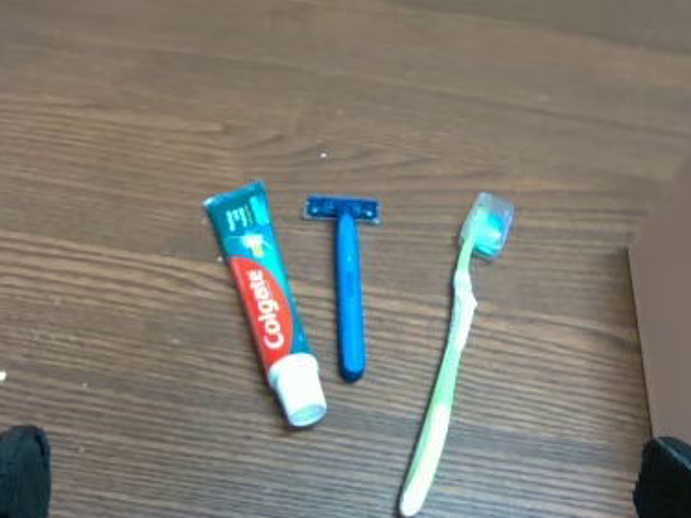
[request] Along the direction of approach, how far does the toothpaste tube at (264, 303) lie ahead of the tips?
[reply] 15.5 centimetres.
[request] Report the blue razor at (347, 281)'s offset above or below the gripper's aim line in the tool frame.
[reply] The up/down move of the end effector in its own frame that lines it up with the blue razor at (347, 281) is 7.3 centimetres down.
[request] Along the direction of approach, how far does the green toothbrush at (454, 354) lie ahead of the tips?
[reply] 15.8 centimetres.
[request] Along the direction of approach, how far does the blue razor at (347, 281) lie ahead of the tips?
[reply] 18.5 centimetres.
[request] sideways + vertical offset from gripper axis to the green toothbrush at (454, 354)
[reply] It's 5.0 centimetres to the right and 9.7 centimetres down.
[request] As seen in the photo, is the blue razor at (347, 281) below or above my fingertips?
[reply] In the photo, the blue razor at (347, 281) is above the fingertips.
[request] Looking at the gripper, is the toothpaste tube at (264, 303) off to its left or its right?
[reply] Left.
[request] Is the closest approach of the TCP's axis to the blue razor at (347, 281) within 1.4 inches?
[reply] nope
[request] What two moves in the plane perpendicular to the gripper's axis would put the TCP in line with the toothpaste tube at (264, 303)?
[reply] The alignment correction needed for the toothpaste tube at (264, 303) in gripper coordinates is 3.7 centimetres to the left and 6.7 centimetres down.
